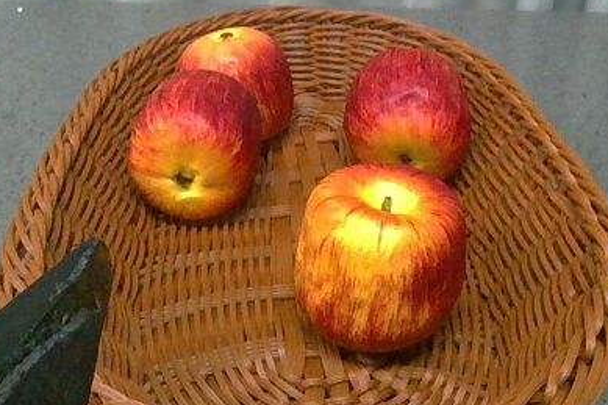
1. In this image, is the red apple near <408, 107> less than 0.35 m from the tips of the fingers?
Yes.
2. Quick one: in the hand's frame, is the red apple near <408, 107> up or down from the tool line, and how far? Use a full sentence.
The gripper's vertical error to the red apple near <408, 107>, expressed in its own frame, is 8.4 cm down.
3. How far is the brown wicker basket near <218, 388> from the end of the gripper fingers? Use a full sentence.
The straight-line distance between the gripper tips and the brown wicker basket near <218, 388> is 16.7 cm.
